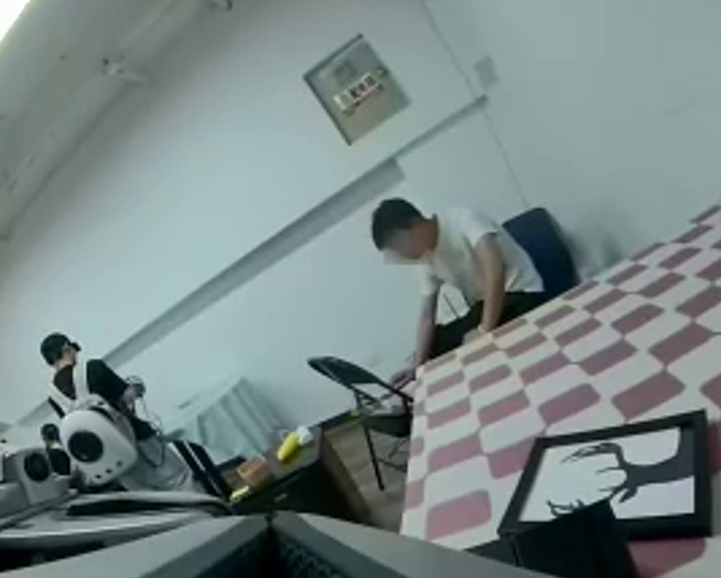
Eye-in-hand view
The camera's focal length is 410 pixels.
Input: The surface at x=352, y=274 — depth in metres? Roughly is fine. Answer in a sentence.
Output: It's about 2.7 m away.
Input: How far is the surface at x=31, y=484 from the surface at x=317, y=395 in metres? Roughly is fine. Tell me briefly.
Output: Somewhere around 2.9 m.
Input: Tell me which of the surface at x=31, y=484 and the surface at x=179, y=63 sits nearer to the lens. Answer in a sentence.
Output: The surface at x=31, y=484 sits closer.
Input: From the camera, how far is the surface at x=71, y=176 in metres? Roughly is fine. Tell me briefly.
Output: Roughly 2.8 m from the viewpoint.
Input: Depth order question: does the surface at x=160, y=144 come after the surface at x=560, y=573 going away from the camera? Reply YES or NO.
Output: YES.
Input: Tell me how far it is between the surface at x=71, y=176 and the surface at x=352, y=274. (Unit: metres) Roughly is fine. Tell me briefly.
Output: About 2.5 m apart.
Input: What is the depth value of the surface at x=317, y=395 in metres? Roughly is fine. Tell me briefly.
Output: Roughly 3.0 m.
